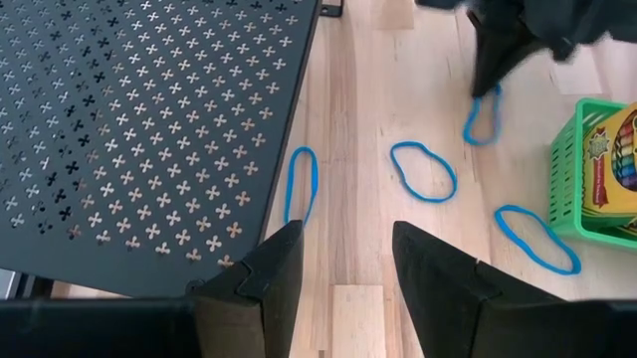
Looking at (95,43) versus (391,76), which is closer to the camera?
(95,43)

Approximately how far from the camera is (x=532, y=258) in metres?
0.272

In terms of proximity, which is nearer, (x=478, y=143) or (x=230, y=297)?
(x=230, y=297)

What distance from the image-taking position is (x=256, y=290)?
6.2 centimetres

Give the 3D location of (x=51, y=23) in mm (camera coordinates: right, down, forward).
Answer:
(-168, -99, 199)

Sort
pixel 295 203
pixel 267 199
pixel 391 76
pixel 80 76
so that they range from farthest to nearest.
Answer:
pixel 391 76, pixel 295 203, pixel 80 76, pixel 267 199

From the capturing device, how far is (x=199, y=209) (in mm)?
159

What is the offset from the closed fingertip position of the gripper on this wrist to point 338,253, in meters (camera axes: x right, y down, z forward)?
(0.005, 0.043, 0.173)

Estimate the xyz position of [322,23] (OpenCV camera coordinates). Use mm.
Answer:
(2, -178, 360)

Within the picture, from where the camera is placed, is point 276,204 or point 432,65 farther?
point 432,65

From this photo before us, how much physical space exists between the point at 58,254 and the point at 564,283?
352 millimetres

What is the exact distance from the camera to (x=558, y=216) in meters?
0.259

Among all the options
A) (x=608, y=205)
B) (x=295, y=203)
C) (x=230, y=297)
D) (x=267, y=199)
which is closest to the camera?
(x=230, y=297)

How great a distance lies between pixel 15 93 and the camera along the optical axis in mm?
184

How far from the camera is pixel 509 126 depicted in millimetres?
310

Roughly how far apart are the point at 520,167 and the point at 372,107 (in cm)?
14.9

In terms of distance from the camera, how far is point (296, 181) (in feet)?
0.999

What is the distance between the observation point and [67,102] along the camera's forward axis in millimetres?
181

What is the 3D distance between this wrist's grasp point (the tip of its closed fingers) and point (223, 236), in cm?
7.2

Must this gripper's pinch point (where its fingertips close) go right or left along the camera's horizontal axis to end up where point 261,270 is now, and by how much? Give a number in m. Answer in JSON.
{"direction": "left", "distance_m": 0.023}

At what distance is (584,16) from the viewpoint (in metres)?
0.191

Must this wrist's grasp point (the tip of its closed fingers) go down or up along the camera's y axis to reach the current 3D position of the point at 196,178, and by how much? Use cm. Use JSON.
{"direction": "up", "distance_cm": 2.1}

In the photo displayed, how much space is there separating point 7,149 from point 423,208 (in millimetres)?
291

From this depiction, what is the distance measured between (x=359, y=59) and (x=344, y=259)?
209mm

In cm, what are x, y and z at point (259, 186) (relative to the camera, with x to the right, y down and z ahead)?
(-3.1, 0.2, 16.1)

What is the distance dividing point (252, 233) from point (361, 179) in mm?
167

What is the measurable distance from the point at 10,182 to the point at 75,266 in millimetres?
62
